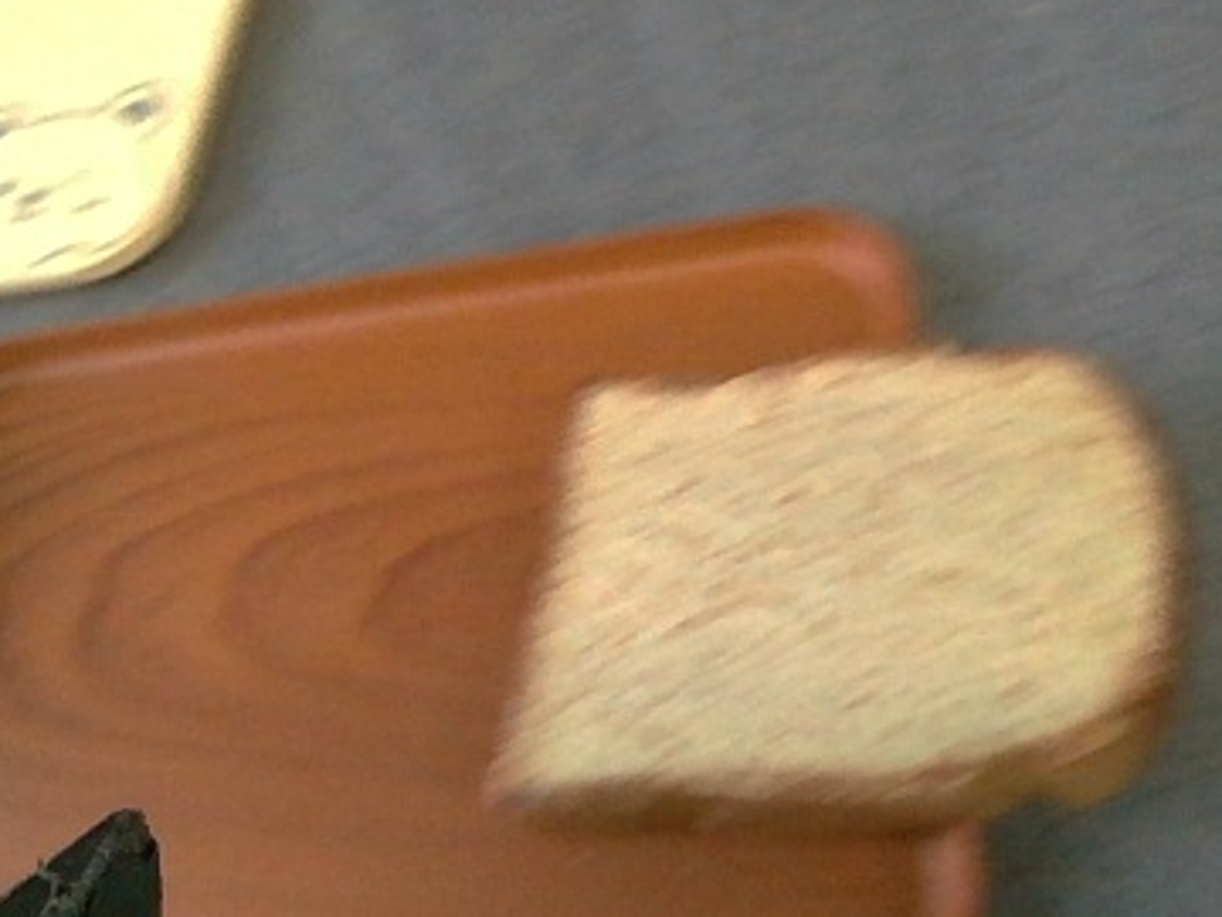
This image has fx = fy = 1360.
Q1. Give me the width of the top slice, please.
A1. approximately 14 cm

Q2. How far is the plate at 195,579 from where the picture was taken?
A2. approximately 37 cm

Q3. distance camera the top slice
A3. approximately 29 cm

